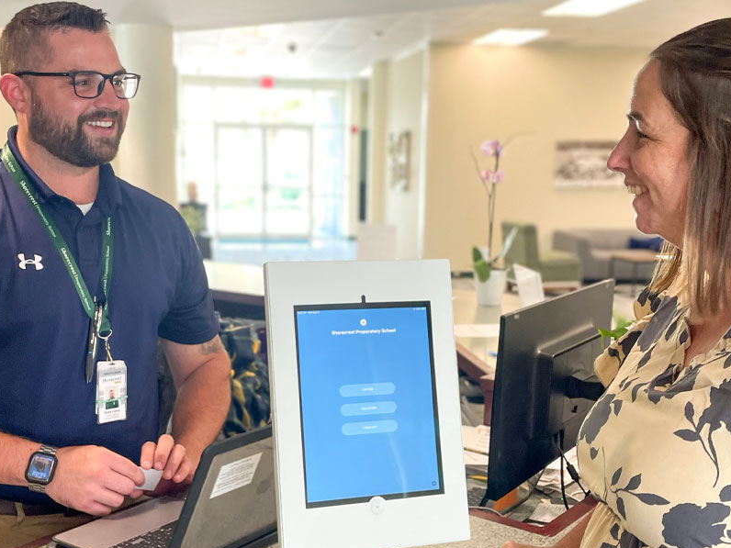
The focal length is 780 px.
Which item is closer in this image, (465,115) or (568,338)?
(568,338)

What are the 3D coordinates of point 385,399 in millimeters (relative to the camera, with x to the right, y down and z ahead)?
(23, 146, 904)

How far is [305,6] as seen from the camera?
14.2ft

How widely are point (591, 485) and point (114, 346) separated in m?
0.86

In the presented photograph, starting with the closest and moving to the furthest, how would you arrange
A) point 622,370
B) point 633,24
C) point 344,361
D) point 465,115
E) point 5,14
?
point 344,361 → point 622,370 → point 5,14 → point 633,24 → point 465,115

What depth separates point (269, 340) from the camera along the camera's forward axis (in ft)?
2.78

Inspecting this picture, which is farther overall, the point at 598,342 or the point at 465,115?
the point at 465,115

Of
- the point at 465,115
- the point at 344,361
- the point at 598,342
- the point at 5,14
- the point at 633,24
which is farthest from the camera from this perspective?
the point at 465,115

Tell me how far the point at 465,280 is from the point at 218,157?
1121cm

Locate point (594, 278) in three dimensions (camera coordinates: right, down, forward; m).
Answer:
(3.07, 0.06, 10.52)

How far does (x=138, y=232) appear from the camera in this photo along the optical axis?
4.76 ft

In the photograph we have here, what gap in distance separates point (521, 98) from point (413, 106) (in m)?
1.51

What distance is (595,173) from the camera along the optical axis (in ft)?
35.6

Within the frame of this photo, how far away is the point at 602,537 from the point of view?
1023 mm

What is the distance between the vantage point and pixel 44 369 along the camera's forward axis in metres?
1.34

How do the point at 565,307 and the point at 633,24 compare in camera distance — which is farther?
the point at 633,24

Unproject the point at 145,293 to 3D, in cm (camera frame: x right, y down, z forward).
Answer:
(-41, 4, 144)

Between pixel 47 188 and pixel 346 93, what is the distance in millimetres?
14886

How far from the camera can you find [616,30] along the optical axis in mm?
9091

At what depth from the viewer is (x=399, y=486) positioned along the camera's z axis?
0.90 meters

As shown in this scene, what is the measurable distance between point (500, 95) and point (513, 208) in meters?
1.55

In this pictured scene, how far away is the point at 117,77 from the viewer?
1.30 meters

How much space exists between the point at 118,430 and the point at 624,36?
371 inches
